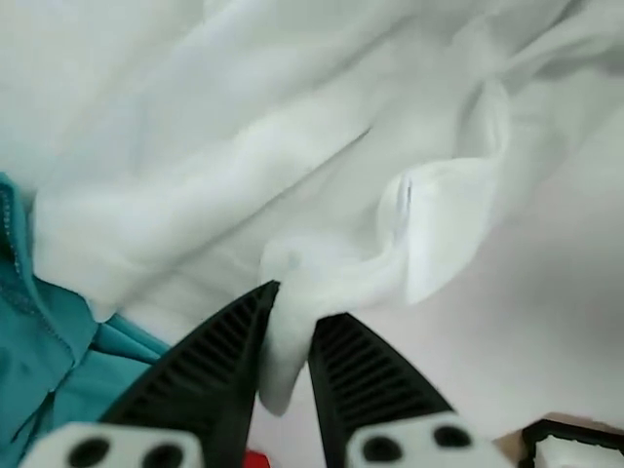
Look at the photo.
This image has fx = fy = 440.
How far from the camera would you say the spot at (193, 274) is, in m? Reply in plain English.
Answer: In camera coordinates, the spot at (193, 274) has a depth of 0.190 meters.
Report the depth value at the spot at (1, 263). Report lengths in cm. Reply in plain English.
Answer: From the lens, the spot at (1, 263) is about 16.1 centimeters away.
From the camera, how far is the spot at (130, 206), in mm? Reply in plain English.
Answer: The range from the camera to the spot at (130, 206) is 174 millimeters.
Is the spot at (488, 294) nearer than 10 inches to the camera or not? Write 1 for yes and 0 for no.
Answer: 1
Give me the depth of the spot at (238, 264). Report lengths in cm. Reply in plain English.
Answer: Looking through the camera, the spot at (238, 264) is about 18.8 centimeters away.
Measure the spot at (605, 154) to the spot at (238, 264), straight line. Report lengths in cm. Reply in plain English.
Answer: The real-world distance between the spot at (605, 154) and the spot at (238, 264) is approximately 15.4 centimeters.
